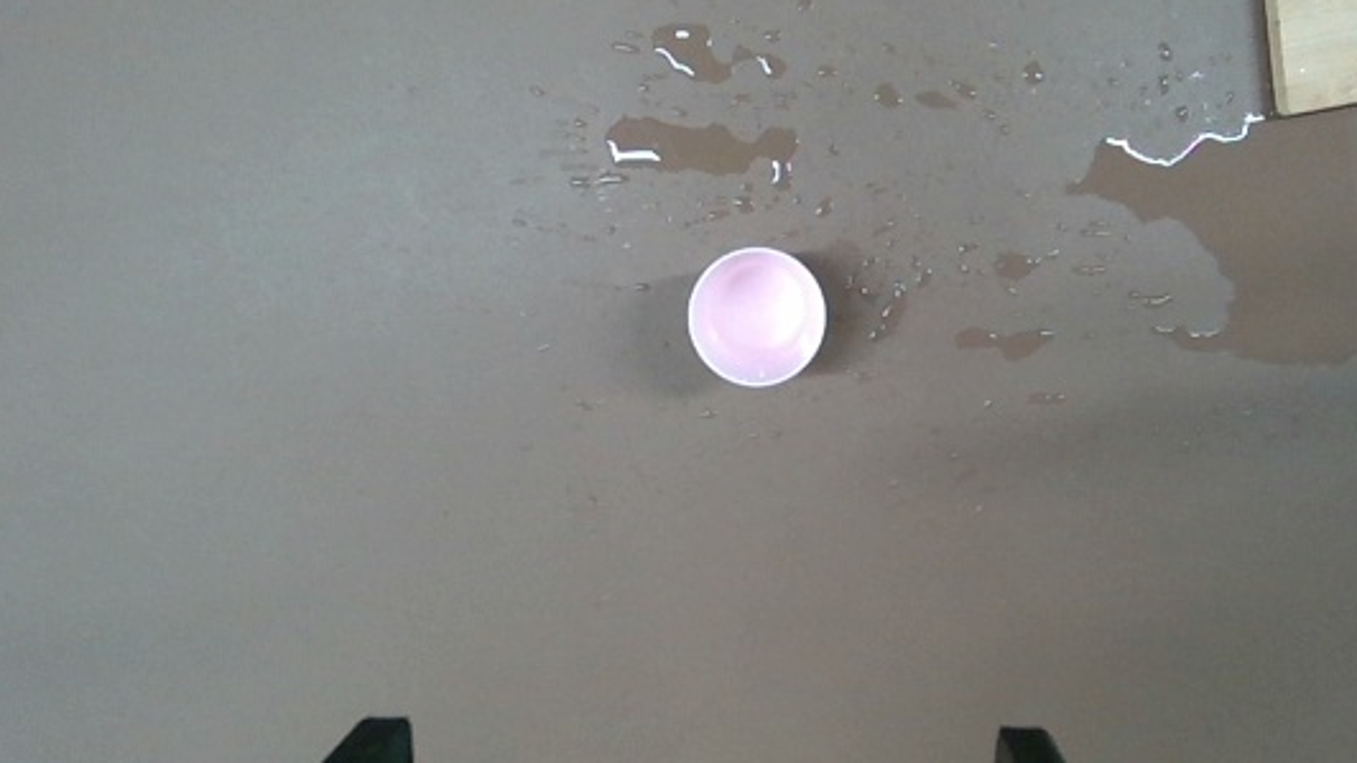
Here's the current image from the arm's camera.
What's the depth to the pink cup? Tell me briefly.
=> Roughly 59.1 cm from the viewpoint.
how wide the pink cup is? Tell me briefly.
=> About 7.8 cm, judging by the image.
